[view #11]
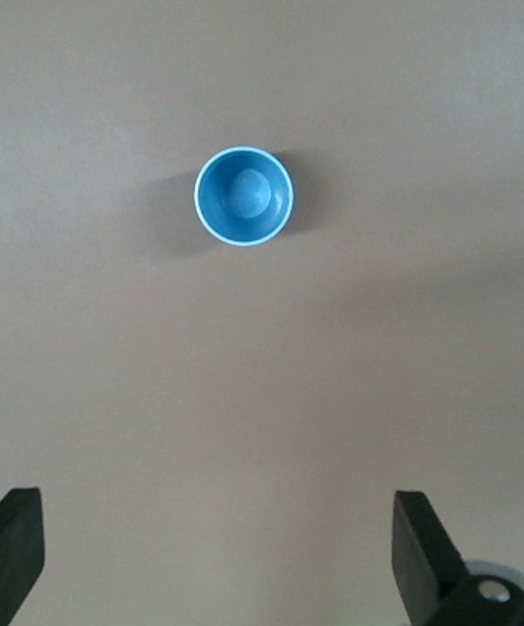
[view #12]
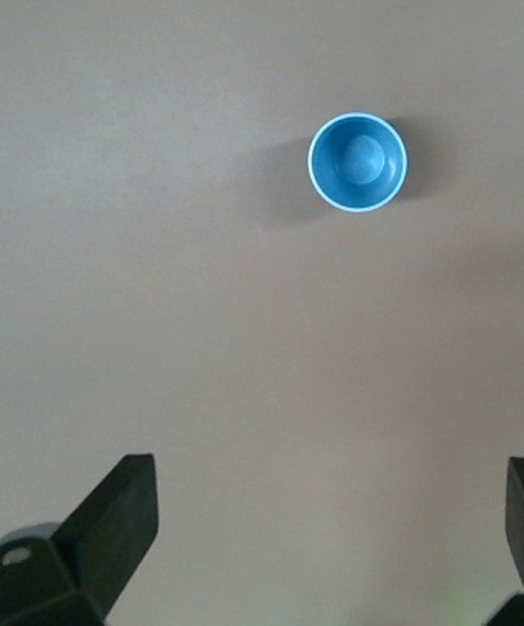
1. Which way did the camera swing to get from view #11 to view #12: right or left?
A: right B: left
B
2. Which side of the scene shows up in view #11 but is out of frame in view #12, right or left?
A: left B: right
B
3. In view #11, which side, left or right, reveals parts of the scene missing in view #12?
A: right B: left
A
